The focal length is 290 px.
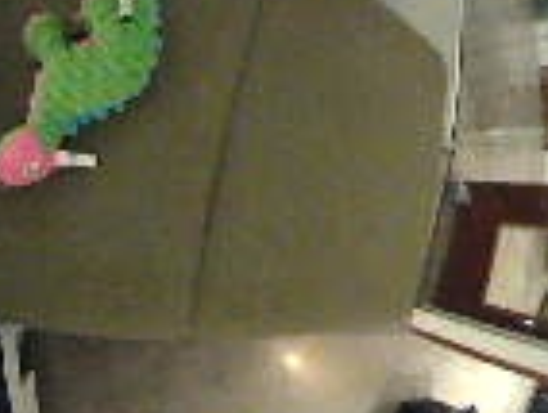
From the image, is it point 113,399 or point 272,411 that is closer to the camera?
point 113,399

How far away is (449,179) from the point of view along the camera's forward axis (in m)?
1.61

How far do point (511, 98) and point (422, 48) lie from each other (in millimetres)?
1580

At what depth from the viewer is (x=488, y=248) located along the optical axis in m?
1.30

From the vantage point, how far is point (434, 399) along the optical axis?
5.263 feet

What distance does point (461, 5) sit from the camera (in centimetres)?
167.8

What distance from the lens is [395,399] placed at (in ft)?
4.52

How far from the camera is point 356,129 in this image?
527 millimetres

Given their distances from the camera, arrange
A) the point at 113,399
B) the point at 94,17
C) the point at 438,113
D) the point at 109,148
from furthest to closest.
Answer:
1. the point at 113,399
2. the point at 438,113
3. the point at 109,148
4. the point at 94,17

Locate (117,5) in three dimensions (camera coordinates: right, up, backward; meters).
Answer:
(-0.175, 0.217, -0.254)

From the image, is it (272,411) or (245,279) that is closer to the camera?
(245,279)

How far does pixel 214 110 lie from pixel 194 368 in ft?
2.70

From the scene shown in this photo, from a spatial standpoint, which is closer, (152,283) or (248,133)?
(152,283)

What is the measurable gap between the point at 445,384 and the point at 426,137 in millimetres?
1999

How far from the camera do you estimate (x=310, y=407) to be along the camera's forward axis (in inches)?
42.59

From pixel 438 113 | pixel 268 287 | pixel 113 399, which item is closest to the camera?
pixel 268 287

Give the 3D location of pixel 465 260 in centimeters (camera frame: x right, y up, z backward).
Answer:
(105.4, -30.2, -138.4)

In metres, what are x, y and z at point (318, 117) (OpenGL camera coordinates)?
(0.075, 0.154, -0.483)

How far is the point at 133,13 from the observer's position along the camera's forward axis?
0.914 ft

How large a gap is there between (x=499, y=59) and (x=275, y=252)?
2331 millimetres

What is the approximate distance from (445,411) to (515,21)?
290.5cm

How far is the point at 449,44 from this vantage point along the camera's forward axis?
176.1 cm

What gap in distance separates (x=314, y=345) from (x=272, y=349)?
0.20 meters
